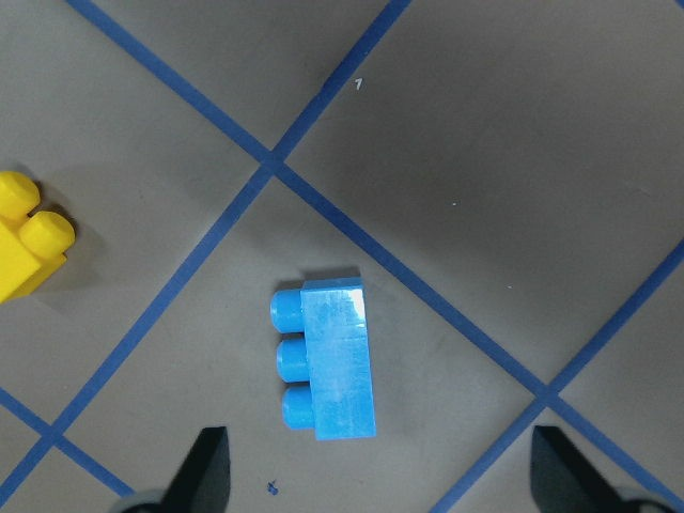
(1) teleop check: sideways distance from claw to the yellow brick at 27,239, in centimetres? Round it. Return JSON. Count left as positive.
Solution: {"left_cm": 20}
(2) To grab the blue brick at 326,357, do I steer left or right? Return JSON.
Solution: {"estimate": "left"}
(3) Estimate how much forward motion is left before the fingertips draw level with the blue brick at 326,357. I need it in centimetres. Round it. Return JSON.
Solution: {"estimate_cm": 14}
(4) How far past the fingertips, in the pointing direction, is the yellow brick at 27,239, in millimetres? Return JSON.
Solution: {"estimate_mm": 137}
